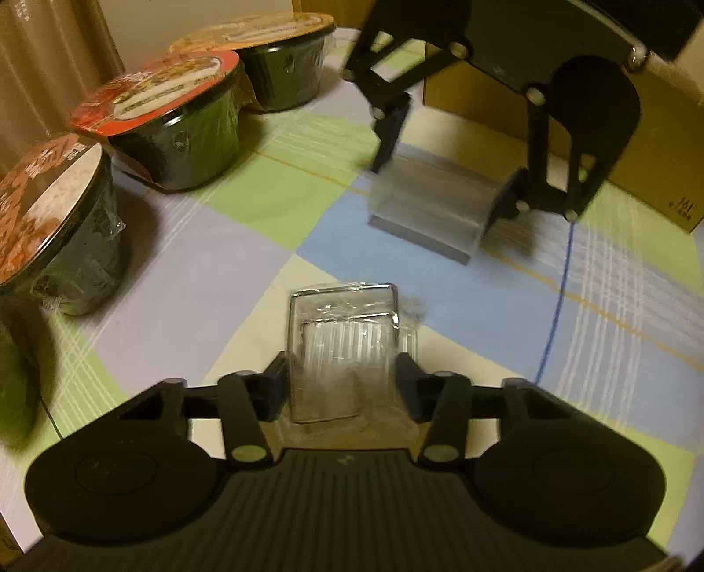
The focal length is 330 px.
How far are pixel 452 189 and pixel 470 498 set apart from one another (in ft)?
0.589

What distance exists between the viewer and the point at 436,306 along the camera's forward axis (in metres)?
0.190

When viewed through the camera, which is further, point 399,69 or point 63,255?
point 399,69

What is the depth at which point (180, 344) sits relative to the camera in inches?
7.33

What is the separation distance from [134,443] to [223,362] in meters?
0.128

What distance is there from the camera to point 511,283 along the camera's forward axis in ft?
0.636

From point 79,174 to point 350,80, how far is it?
18.2 centimetres

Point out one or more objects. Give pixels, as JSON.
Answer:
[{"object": "brown cardboard box", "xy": [650, 131]}]

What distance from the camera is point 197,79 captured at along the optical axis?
0.192m

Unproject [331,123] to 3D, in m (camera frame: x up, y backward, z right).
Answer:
(0.152, -0.291, -0.014)

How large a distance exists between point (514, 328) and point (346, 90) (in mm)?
301

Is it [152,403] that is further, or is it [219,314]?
[219,314]

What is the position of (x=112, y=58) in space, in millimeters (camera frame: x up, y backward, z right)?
(773, -715, -808)

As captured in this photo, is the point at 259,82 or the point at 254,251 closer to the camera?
the point at 254,251

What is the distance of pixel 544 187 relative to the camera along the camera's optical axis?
0.498 ft

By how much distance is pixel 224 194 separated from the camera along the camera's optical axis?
0.250 m

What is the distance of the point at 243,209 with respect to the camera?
0.786 ft

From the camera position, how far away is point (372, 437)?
15.4 cm
